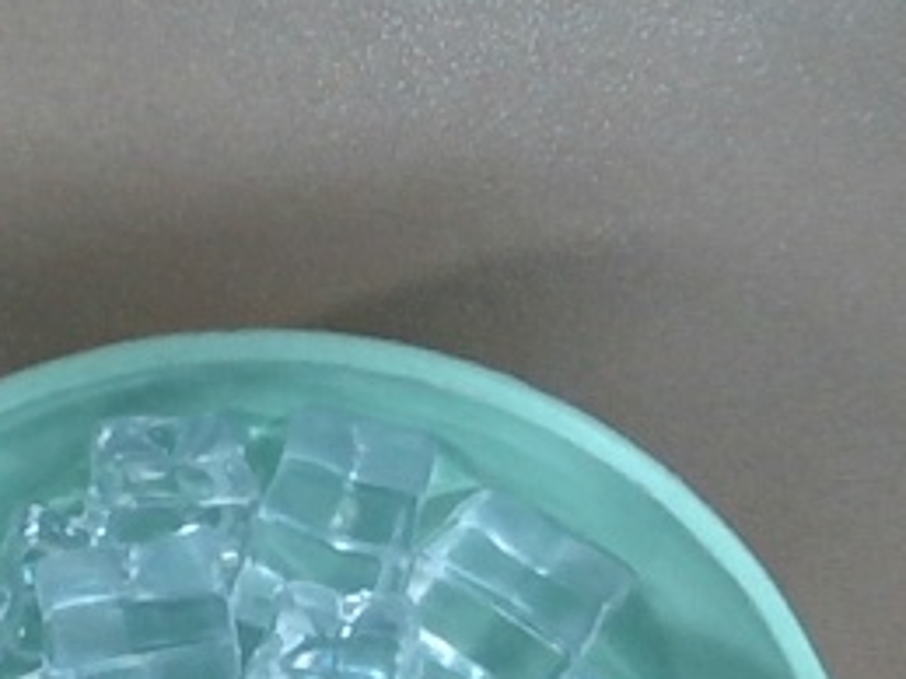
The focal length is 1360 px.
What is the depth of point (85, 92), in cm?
18.0
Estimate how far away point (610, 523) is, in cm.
15.9
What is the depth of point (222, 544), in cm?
16.6
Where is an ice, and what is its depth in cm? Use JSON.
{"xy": [512, 593], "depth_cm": 16.8}
